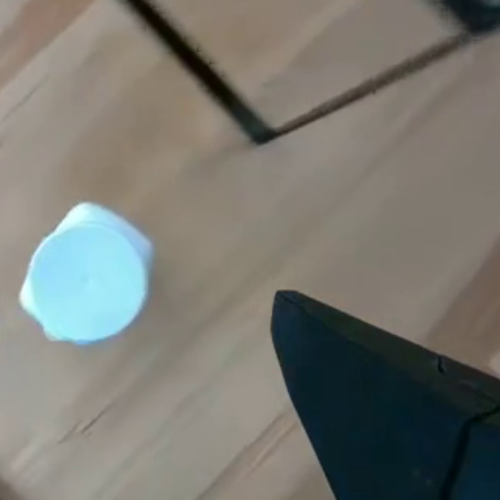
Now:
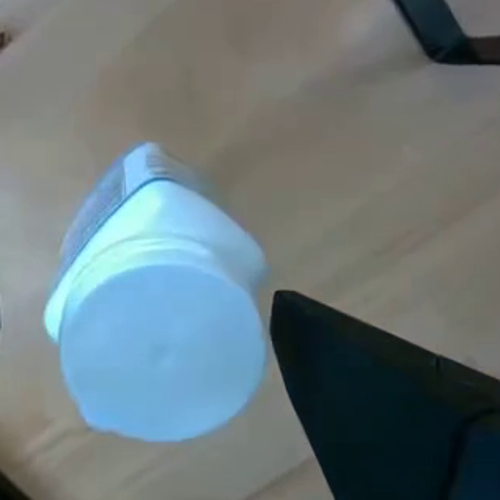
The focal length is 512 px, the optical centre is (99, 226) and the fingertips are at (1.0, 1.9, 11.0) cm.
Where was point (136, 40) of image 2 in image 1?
[72, 147]
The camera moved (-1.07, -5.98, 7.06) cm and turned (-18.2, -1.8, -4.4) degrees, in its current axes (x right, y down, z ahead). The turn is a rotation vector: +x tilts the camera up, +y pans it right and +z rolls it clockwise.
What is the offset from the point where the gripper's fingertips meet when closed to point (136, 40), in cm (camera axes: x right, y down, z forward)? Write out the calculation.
Same point in image 1: (72, 147)
Lens distortion: small
With the camera's turn undone = (72, 147) rotated by (18.2, 1.8, 4.4) degrees = (100, -36)
Shift in y = -36 - 40 = -76 px
Pixels from centre = -36 - 226 = -262 px
Depth = (focal length × move down - pixels from centre × move ahead) / shift = (512 × (-5.98) - (-262) × 7.06) / (-76) = (-3061.76 - (-1849.72)) / (-76) = -1212.04 / (-76) = 15.9 cm
Right of the camera = (x - centre x) × depth / focal length = (136 - 99) × 15.9 / 512 = 1.1 cm
Down from the camera = (y - centre y) × depth / focal length = (40 - 226) × 15.9 / 512 = -5.8 cm
From the fingertips = (right, down, depth) - fingertips = (1.1, -5.8, 15.9) - (1.0, 1.9, 11.0) = (0.1, -7.7, 4.9) cm
If I closed now, would that point be between the fingertips? no
